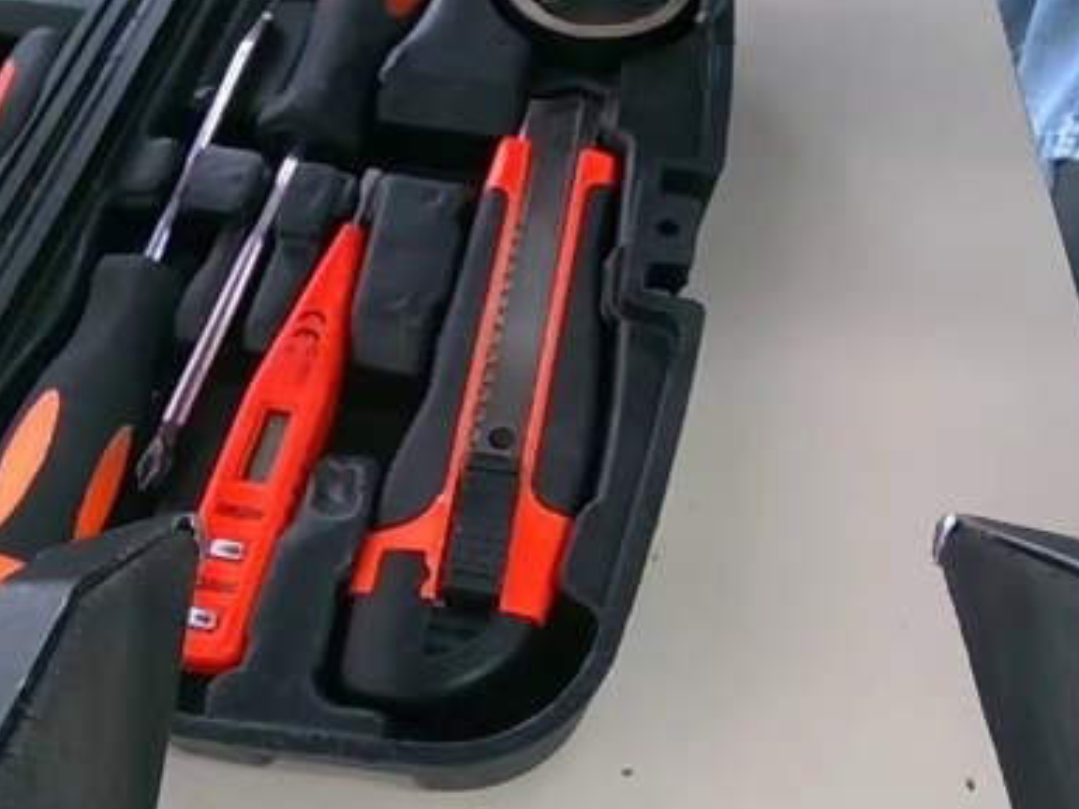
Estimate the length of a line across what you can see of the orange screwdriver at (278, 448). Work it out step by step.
Physical size ≈ 1.8 cm
Edges: (228, 429), (312, 462)
Size in the image = √((312 - 228)² + (462 - 429)²) = 90 px
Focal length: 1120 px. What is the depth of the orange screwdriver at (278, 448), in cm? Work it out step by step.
Depth = focal length · physical size / size in the image = 1120 · 1.8 / 90 = 22.4 cm
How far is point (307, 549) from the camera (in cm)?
20.6
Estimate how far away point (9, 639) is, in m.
0.072
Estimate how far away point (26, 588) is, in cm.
7.7
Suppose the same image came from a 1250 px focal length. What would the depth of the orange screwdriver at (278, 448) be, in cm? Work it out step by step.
Depth = focal length · physical size / size in the image = 1250 · 1.8 / 90 = 25.0 cm
